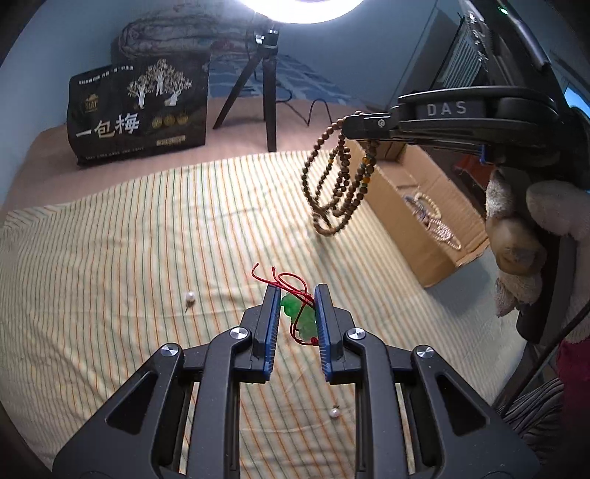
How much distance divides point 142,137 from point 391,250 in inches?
15.27

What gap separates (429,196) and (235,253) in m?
0.36

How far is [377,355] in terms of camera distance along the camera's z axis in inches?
2.62

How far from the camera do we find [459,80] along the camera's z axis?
4.143 ft

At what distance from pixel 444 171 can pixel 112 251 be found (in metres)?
1.80

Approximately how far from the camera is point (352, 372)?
6.5 cm

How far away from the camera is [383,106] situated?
1.86 m

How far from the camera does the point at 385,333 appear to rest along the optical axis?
8.24 inches

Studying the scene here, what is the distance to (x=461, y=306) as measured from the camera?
253 mm

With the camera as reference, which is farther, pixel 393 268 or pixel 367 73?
pixel 367 73

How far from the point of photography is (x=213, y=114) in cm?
40.2

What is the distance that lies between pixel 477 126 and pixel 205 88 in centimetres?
33.7

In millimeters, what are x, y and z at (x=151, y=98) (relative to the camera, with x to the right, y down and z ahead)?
(-208, -195, 236)

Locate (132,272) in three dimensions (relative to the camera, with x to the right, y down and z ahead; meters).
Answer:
(-0.159, 0.038, 0.178)

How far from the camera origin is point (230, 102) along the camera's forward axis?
33.9 cm

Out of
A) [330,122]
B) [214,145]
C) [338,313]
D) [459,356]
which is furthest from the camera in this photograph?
[330,122]

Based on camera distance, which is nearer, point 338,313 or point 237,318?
point 338,313
